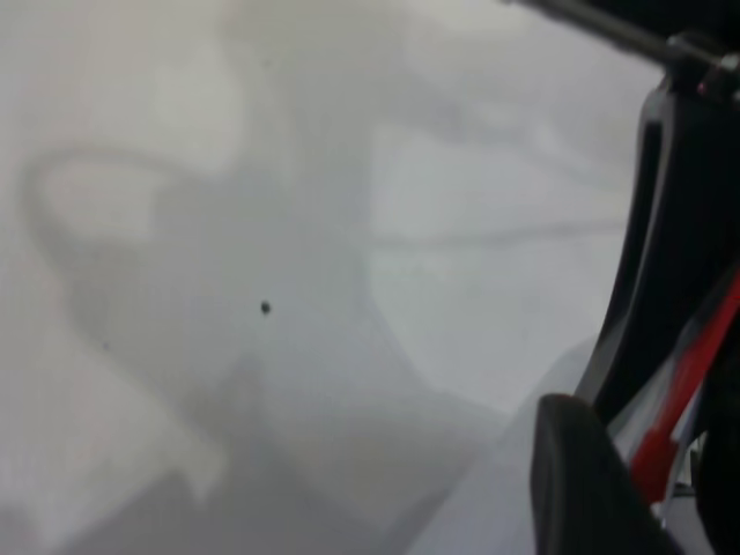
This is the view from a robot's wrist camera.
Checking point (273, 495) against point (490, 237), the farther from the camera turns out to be point (490, 237).
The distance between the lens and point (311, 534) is 253 millimeters.
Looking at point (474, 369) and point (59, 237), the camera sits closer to point (59, 237).
